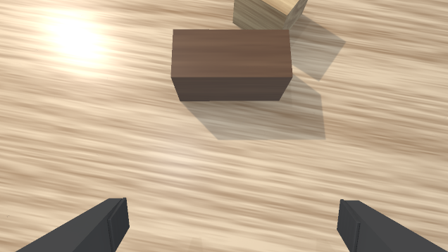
What is the depth value of the block near (231, 64)?
=> about 20.0 cm
What's the camera's distance to the cube near (267, 13)?
=> about 22.5 cm
Measure how far the cube near (267, 13) and the block near (231, 64) are from each other.
=> about 6.0 cm
